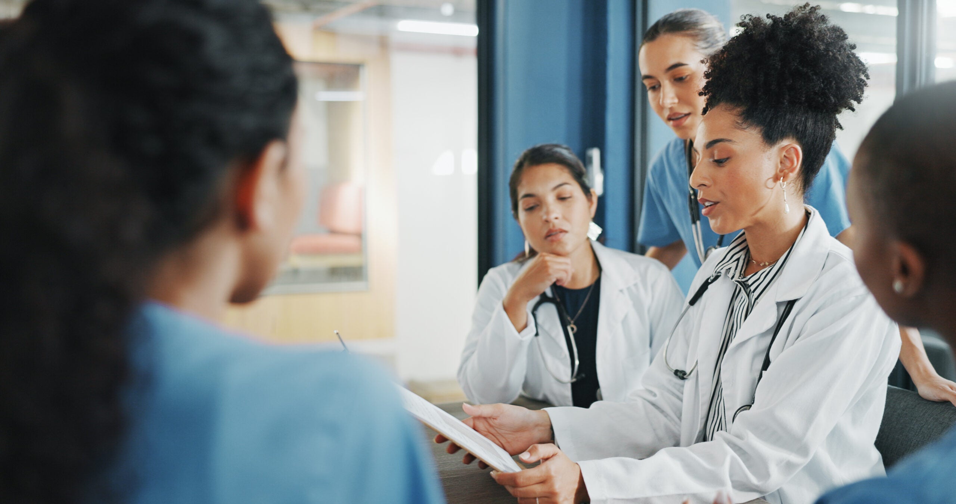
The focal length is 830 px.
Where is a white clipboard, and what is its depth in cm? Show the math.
Position in the image: (458, 432)
Edges: (396, 385), (517, 470)
Apparent size = √((517 - 396)² + (470 - 385)²) = 148 px
Actual size ≈ 22.0 cm
Depth = focal length · actual size / apparent size = 830 · 22.0 / 148 = 123.4 cm
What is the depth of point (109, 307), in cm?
69.2
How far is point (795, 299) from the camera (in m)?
1.307
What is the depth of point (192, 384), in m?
0.705
